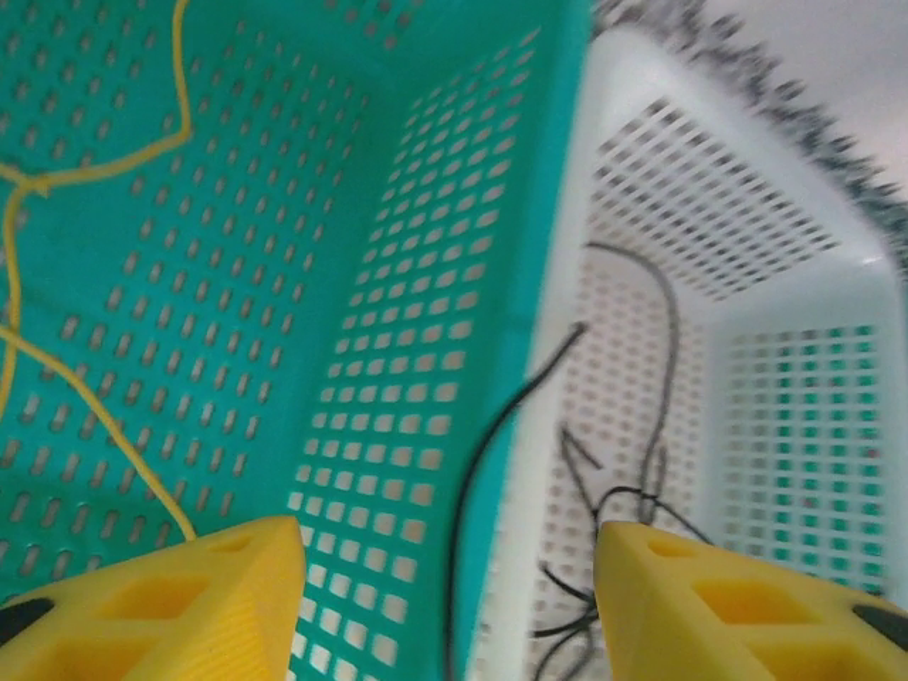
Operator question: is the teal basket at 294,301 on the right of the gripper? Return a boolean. false
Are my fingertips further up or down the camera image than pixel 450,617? up
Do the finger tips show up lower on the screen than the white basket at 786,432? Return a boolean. true
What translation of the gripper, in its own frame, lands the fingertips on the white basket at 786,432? 20.8 centimetres right / 12.5 centimetres down / 21.4 centimetres forward
